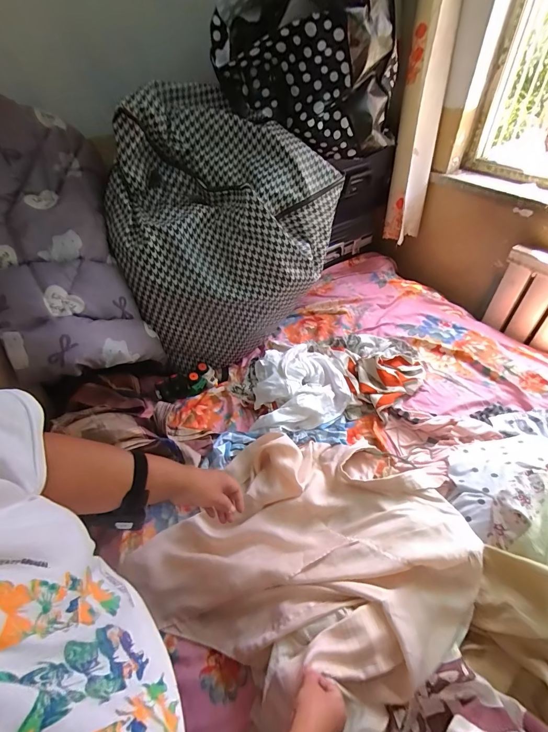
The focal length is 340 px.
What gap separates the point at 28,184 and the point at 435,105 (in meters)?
1.376

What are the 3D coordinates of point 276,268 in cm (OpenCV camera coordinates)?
(0.8, -27.7, 97.3)

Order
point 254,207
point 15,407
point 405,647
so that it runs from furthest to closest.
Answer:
point 254,207, point 405,647, point 15,407

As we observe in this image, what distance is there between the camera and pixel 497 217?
1.312 m

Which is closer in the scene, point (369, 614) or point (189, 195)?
point (369, 614)

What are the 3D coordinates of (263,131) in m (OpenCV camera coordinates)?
(-0.029, -0.660, 0.967)

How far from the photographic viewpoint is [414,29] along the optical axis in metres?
1.123

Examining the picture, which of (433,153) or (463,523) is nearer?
(463,523)

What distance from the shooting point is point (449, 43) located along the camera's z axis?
1.179 metres

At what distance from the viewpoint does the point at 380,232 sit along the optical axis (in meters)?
1.613

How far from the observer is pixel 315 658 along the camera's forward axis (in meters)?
0.583

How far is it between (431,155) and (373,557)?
56.97 inches

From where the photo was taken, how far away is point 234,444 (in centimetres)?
98.4

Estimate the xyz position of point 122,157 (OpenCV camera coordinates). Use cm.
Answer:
(-40.6, -55.8, 92.1)

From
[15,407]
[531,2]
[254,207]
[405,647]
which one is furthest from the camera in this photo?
[531,2]

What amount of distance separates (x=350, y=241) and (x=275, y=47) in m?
0.763

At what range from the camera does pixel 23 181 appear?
0.905 m

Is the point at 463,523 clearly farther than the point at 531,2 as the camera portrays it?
No

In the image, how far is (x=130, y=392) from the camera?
110.1 centimetres

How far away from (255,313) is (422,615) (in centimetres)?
81.8

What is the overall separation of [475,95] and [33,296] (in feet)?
5.303

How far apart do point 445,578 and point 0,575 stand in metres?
0.746

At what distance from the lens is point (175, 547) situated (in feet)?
2.688
